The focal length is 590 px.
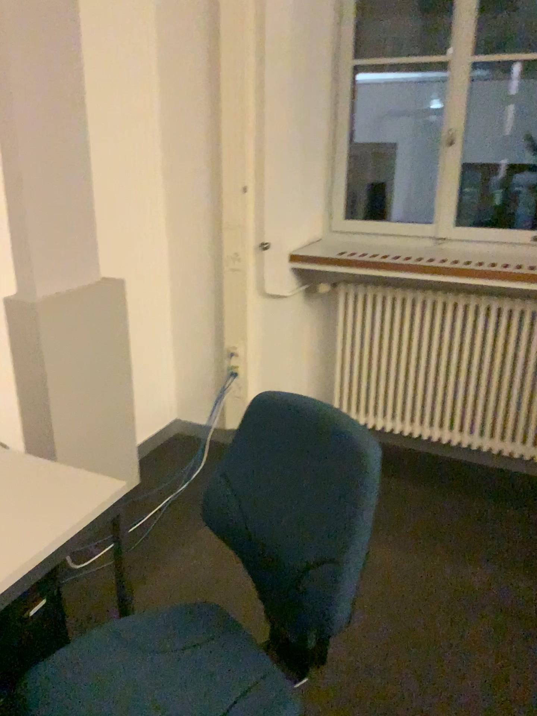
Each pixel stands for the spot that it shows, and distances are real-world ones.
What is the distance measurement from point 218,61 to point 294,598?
221cm

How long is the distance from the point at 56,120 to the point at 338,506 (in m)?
1.75

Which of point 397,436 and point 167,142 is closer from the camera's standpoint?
point 167,142

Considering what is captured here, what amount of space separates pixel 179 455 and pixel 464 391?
1.41m

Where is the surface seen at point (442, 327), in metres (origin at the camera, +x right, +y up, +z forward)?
(0.81, 0.11, 2.76)

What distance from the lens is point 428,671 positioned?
5.80 ft

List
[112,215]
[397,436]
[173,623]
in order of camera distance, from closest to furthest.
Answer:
[173,623] < [112,215] < [397,436]

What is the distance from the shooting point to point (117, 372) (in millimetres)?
2539

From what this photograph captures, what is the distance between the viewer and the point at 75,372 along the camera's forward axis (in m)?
2.29

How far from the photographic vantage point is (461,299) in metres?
2.69

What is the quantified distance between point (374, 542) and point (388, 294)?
1.15 m

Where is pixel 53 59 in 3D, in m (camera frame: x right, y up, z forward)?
(-0.74, 1.00, 2.05)

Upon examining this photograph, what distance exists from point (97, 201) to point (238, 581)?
1.59m

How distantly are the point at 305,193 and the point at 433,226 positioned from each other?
0.64 m

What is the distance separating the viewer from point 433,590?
6.86ft

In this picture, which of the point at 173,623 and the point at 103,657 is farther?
the point at 173,623

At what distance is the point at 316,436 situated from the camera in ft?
3.67

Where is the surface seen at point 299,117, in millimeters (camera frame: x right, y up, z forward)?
(147, 1071, 2736)

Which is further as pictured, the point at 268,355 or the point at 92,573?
the point at 268,355

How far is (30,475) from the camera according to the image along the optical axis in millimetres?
1427

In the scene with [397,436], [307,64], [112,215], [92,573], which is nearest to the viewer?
[92,573]

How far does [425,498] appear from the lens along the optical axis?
2641 millimetres

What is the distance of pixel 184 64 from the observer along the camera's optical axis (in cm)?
260
